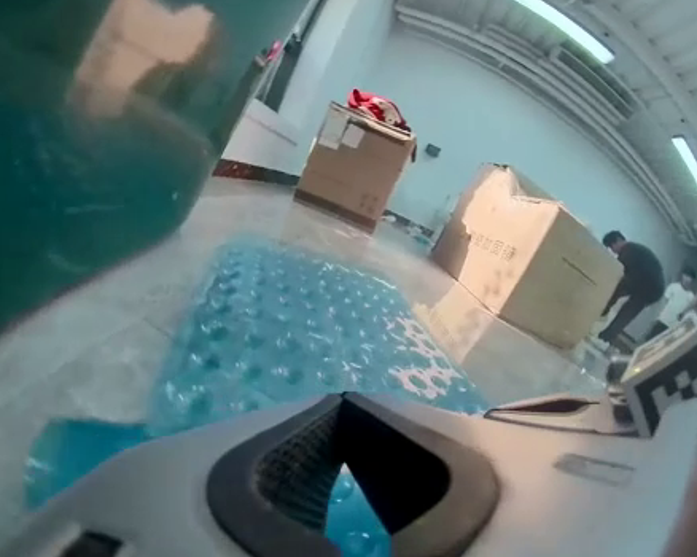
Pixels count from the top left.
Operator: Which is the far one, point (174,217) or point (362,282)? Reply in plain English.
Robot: Of point (174,217) and point (362,282), the one farther from the camera is point (362,282).
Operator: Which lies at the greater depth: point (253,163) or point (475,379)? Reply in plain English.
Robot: Between point (253,163) and point (475,379), the one lying at greater depth is point (253,163).
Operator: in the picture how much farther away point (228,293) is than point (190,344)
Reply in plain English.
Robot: The extra depth of point (228,293) over point (190,344) is 0.097 m.
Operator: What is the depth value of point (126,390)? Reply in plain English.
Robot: In camera coordinates, point (126,390) has a depth of 0.126 m.
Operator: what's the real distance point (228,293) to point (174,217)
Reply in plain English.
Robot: Going straight from point (228,293) to point (174,217) covers 0.170 m.
